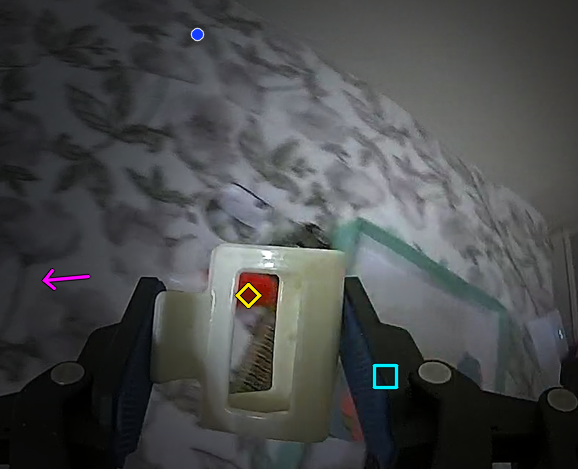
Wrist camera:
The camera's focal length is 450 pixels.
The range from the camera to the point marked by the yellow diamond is 0.119 m.
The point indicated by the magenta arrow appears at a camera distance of 0.255 m.
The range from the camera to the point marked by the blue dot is 0.404 m.
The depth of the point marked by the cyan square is 0.086 m.
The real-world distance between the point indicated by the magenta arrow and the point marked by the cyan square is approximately 0.243 m.
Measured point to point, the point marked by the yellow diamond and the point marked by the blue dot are 0.363 m apart.
